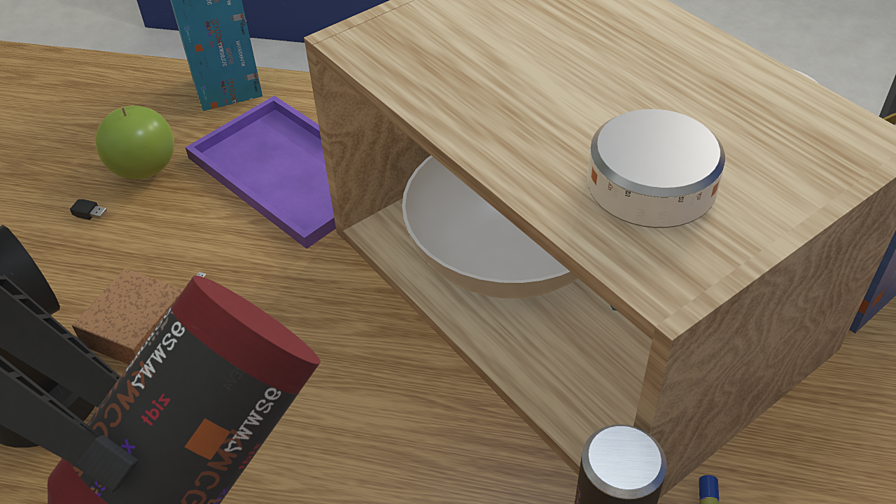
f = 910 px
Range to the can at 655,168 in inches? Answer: 22.4 in
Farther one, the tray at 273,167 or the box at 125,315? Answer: The tray
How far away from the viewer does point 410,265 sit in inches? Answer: 33.6 in
